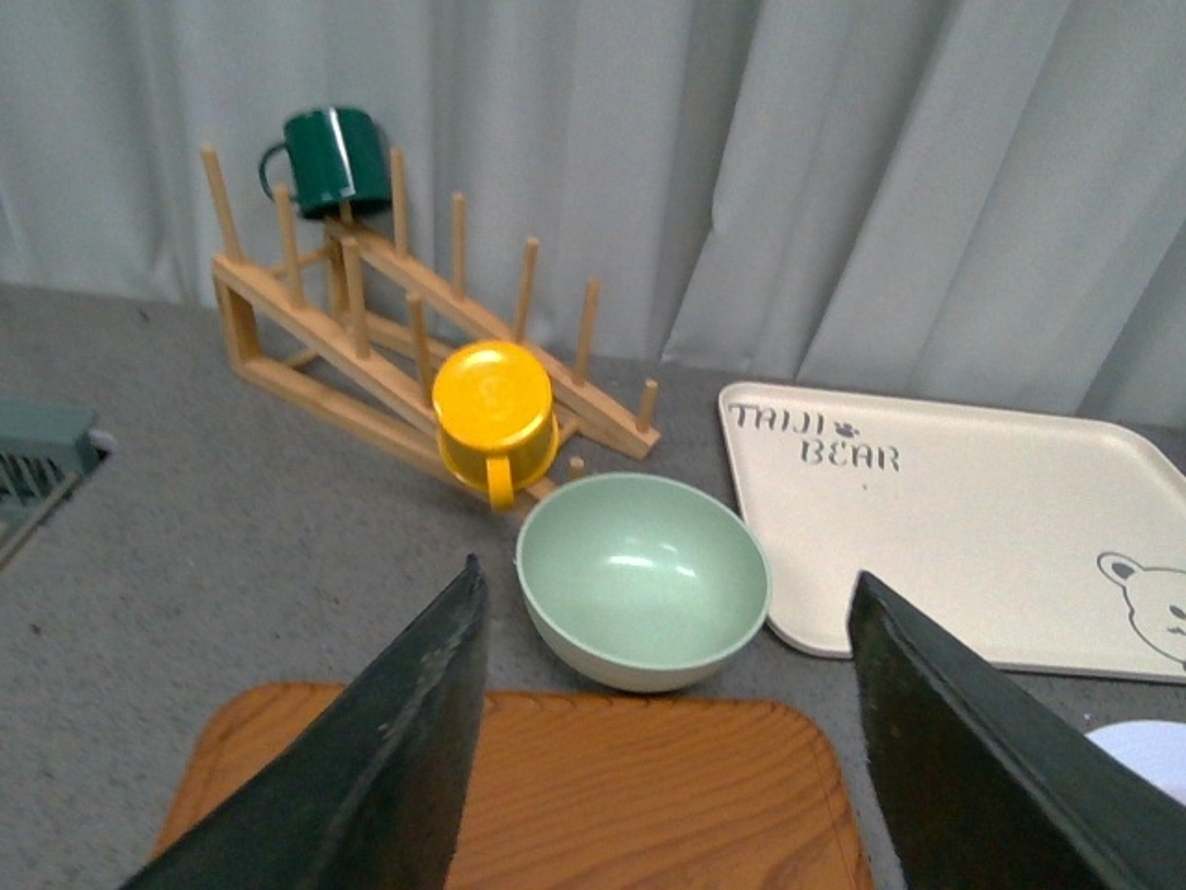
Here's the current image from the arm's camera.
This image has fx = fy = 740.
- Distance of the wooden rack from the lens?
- 58.9 centimeters.
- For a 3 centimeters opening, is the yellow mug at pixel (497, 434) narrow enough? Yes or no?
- No.
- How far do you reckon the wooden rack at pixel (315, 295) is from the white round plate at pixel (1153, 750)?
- 61.7 centimeters.
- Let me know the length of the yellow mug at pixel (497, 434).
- 9.5 centimeters.
